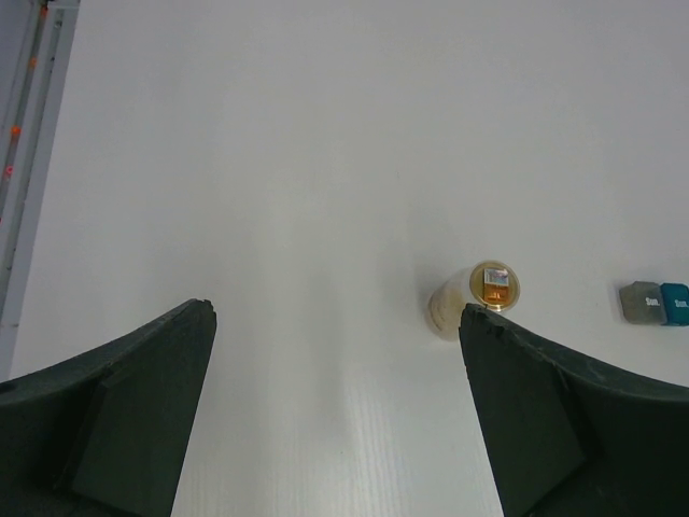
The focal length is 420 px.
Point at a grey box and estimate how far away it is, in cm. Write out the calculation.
Location: (642, 298)
Opposite edges: (638, 281), (646, 323)
Size in pixels = sqrt((646 - 638)^2 + (323 - 281)^2) = 43 px
Actual size: about 3.9 cm
Distance = focal length * actual size / size in pixels = 420 * 3.9 / 43 = 38.1 cm
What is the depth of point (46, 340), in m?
0.35
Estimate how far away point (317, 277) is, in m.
0.39
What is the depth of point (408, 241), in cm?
40.9
